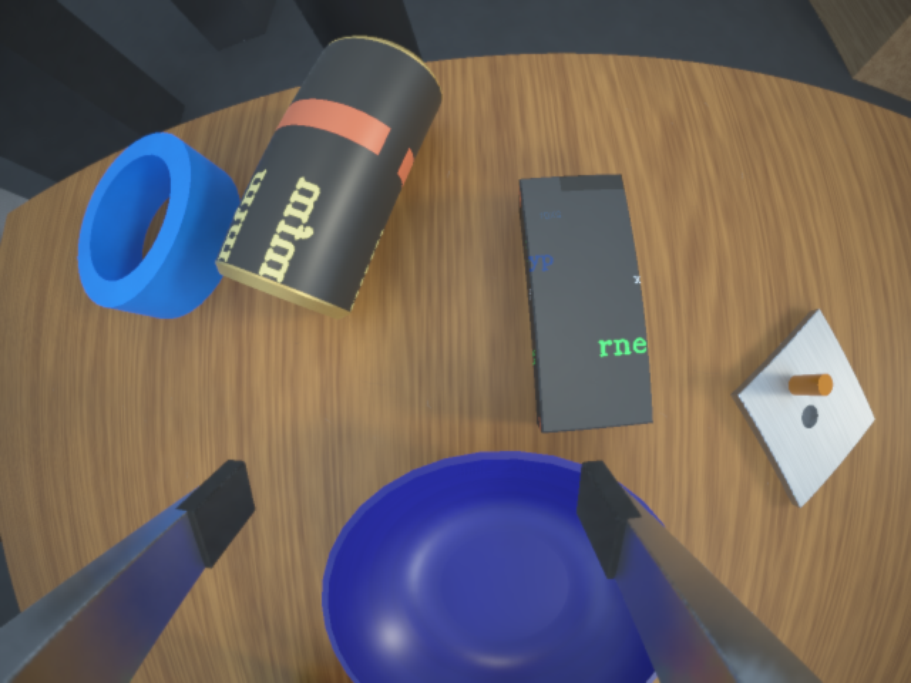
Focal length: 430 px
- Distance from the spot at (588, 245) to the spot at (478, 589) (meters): 0.164 meters
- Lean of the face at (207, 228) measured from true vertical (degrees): 0 degrees
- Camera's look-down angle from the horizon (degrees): 80 degrees
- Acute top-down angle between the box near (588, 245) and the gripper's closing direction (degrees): 88 degrees
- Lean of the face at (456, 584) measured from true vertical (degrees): 90 degrees
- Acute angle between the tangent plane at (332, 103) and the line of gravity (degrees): 80 degrees
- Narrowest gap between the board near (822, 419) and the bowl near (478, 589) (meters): 0.075 meters
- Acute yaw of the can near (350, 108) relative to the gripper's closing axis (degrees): 68 degrees
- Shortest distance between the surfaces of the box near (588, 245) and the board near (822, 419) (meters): 0.054 meters
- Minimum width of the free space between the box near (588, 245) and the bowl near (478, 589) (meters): 0.009 meters
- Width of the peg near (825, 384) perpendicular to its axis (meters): 0.010 meters
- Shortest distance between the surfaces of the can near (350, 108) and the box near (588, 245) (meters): 0.050 meters
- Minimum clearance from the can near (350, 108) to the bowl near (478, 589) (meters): 0.070 meters
